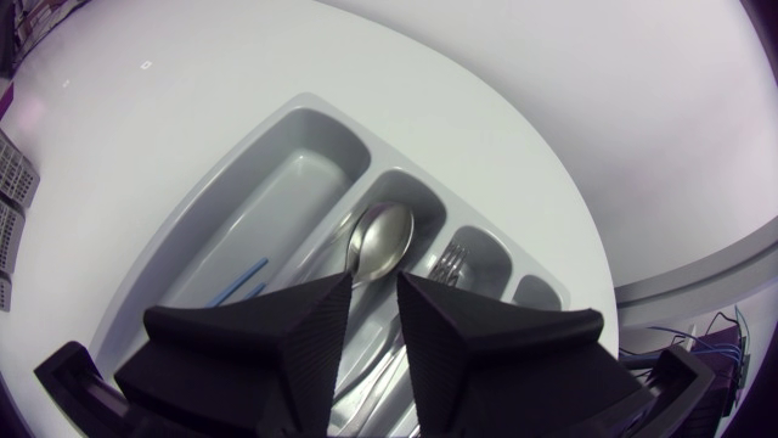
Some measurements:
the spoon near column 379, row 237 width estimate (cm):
4.2
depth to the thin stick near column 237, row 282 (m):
0.189
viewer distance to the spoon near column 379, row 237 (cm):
20.0
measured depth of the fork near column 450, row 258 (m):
0.210
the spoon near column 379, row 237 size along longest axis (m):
0.069
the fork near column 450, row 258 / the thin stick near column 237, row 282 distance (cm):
16.8
